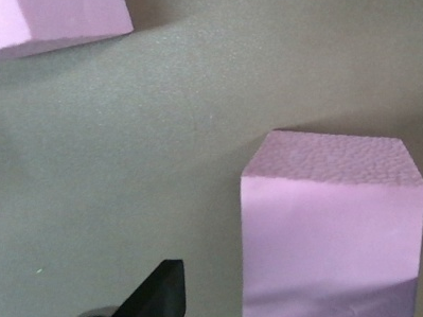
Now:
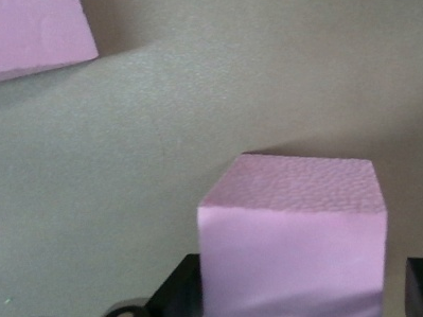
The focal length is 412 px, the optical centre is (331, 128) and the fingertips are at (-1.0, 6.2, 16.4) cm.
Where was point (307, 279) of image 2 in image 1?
[346, 250]
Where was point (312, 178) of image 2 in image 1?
[346, 154]
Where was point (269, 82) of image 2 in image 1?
[302, 59]
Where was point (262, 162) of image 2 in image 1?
[295, 138]
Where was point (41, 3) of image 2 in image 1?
out of view
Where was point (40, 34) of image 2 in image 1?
[83, 5]
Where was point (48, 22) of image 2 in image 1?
out of view
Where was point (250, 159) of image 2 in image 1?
[283, 135]
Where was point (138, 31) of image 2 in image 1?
[173, 6]
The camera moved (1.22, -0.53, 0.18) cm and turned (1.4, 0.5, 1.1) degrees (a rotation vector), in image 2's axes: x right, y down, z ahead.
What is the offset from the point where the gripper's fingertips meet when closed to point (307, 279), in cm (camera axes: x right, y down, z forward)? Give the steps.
Same point in image 1: (346, 250)
Lens distortion: small
With the camera's turn undone = (346, 250) rotated by (-1.4, -0.5, -1.1) degrees = (345, 261)
Parallax in x = 345 - 307 = 38 px
Pixels from centre = 345 - 331 = 14 px
Depth = (focal length × move right - pixels from centre × move ahead) / parallax = (412 × 1.22 - 14 × 0.18) / 38 = (502.64 - 2.52) / 38 = 500.12 / 38 = 13.2 cm
Right of the camera = (x - centre x) × depth / focal length = (307 - 331) × 13.2 / 412 = -0.8 cm
Down from the camera = (y - centre y) × depth / focal length = (279 - 128) × 13.2 / 412 = 4.8 cm
From the fingertips = (right, down, depth) - fingertips = (-0.8, 4.8, 13.2) - (-1.0, 6.2, 16.4) = (0.2, -1.4, -3.2) cm
Between the fingers? maybe
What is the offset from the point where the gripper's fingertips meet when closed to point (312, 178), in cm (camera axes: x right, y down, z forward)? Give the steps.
Same point in image 1: (346, 154)
Lens distortion: small
With the camera's turn undone = (346, 154) rotated by (-1.4, -0.5, -1.1) degrees = (343, 164)
Parallax in x = 343 - 312 = 31 px
Pixels from centre = 343 - 331 = 12 px
Depth = (focal length × move right - pixels from centre × move ahead) / parallax = (412 × 1.22 - 12 × 0.18) / 31 = (502.64 - 2.16) / 31 = 500.48 / 31 = 16.1 cm
Right of the camera = (x - centre x) × depth / focal length = (312 - 331) × 16.1 / 412 = -0.7 cm
Down from the camera = (y - centre y) × depth / focal length = (178 - 128) × 16.1 / 412 = 2.0 cm
From the fingertips = (right, down, depth) - fingertips = (-0.7, 2.0, 16.1) - (-1.0, 6.2, 16.4) = (0.3, -4.2, -0.3) cm
Between the fingers? no
